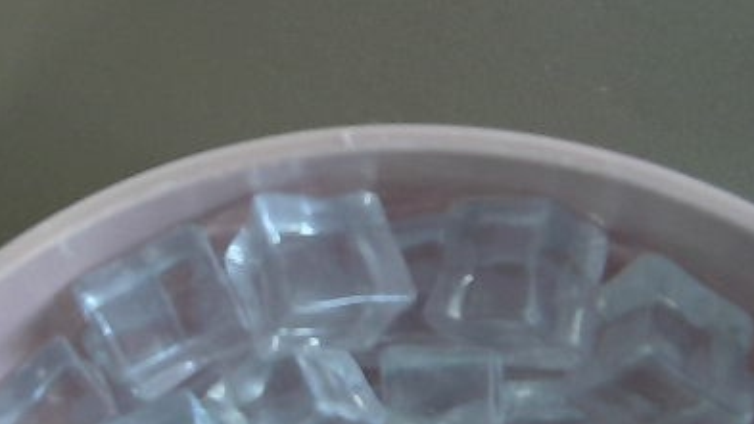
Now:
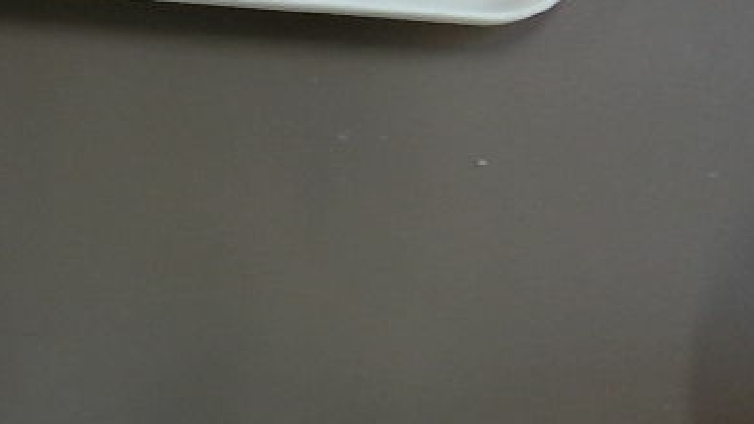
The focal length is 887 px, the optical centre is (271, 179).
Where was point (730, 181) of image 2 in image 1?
out of view
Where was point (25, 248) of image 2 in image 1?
out of view
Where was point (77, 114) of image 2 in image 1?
out of view
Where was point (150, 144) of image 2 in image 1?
out of view
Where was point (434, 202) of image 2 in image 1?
out of view
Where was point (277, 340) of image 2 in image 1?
out of view
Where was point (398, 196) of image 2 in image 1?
out of view
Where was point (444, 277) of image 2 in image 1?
out of view
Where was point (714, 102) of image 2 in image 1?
out of view
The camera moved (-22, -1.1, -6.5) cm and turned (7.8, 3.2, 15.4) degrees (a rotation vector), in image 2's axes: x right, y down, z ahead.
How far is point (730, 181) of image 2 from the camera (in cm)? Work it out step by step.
In image 1: out of view, so can't triangulate
Depth by eye ≈ 29.0 cm
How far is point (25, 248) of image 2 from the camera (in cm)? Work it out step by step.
In image 1: out of view, so can't triangulate
Depth by eye ≈ 29.7 cm
